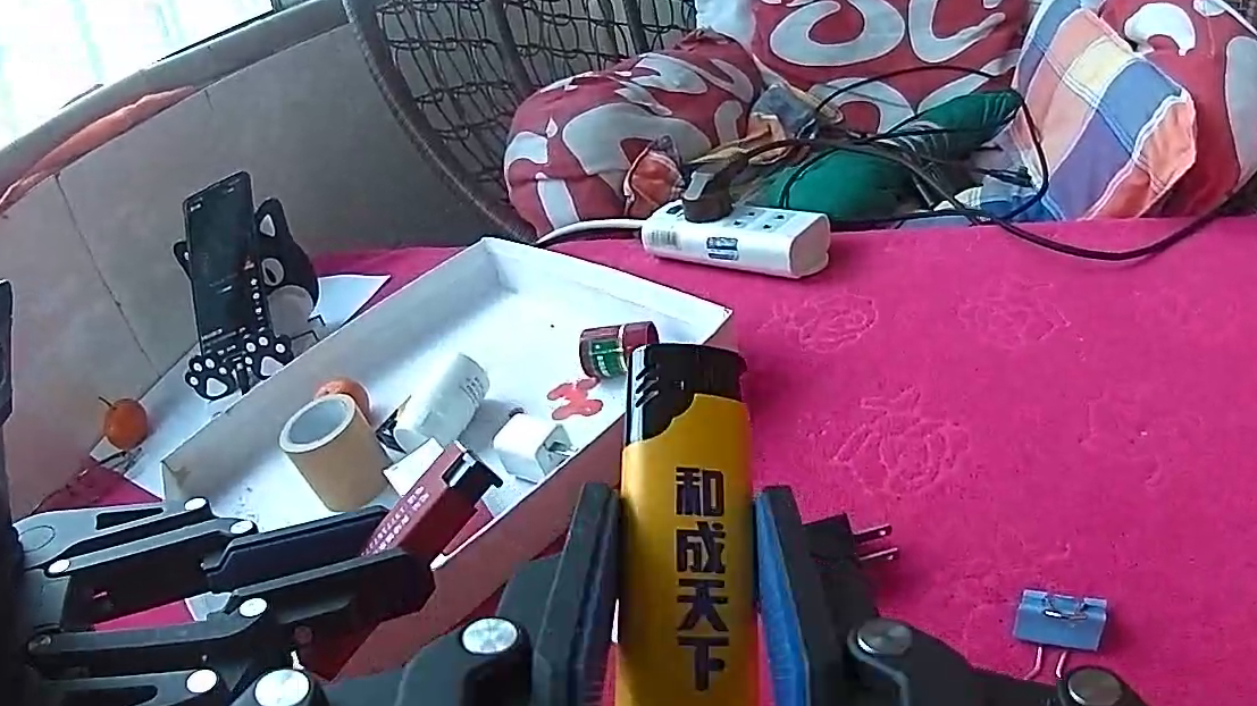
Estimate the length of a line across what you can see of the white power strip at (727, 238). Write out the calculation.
Actual span ~ 13.7 cm
Edges: (640, 230), (829, 249)
Apparent span = sqrt((829 - 640)**2 + (249 - 230)**2) = 190 px
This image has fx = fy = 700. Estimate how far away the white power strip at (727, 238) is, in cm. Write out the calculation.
Distance = focal length * actual span / apparent span = 700 * 13.7 / 190 = 50.5 cm
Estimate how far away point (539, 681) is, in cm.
7.4
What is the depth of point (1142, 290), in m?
0.346
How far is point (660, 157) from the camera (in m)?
0.607
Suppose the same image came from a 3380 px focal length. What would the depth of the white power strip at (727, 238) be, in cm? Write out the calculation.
Distance = focal length * actual span / apparent span = 3380 * 13.7 / 190 = 243.7 cm
